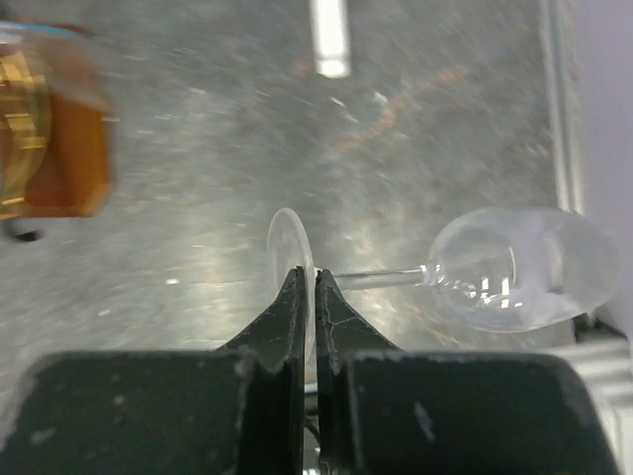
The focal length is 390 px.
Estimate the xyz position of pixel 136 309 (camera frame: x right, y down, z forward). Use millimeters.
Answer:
(-222, 87, 474)

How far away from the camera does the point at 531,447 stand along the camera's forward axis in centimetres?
3.0

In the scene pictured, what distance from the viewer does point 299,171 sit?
0.446 m

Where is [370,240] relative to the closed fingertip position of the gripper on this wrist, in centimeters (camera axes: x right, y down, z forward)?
(6.5, -1.4, 30.1)

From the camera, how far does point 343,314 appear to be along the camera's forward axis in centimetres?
10.0

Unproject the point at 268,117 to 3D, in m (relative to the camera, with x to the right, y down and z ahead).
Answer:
(-0.055, -0.139, 0.441)

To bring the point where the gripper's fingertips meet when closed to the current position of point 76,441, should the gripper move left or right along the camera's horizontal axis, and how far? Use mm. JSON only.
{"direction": "left", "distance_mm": 17}

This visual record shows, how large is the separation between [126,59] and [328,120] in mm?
245

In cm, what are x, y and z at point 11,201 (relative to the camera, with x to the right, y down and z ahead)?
(-31.0, -3.8, 38.8)

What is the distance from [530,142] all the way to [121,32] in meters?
0.482

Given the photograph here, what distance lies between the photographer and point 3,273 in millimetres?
478

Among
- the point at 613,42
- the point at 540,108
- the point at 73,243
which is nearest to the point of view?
the point at 613,42

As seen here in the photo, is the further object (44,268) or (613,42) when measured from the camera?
(44,268)

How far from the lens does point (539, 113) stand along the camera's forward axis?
426mm

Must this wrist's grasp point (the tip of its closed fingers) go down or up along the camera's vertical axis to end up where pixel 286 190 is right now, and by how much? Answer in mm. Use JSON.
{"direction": "up", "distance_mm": 73}

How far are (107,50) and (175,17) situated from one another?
0.292 ft

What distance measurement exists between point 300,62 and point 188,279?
11.21 inches

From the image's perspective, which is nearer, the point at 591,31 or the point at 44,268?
the point at 591,31

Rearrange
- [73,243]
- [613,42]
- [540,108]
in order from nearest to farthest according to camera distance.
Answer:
1. [613,42]
2. [540,108]
3. [73,243]

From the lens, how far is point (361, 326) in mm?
92

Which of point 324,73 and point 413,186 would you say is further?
point 413,186

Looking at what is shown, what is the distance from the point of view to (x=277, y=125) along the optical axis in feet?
1.450

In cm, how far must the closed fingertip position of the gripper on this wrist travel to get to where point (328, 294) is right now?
3.5

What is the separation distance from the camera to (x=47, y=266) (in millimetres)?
474

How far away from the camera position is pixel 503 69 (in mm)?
423

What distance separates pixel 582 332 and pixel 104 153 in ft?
1.975

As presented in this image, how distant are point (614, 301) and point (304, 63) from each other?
44.3cm
